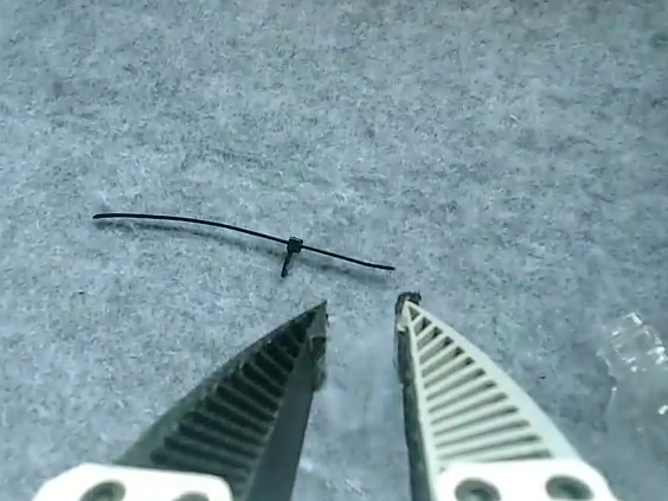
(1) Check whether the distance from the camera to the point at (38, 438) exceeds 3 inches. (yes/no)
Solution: Yes
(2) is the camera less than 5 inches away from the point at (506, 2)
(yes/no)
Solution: No
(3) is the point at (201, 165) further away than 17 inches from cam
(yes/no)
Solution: No
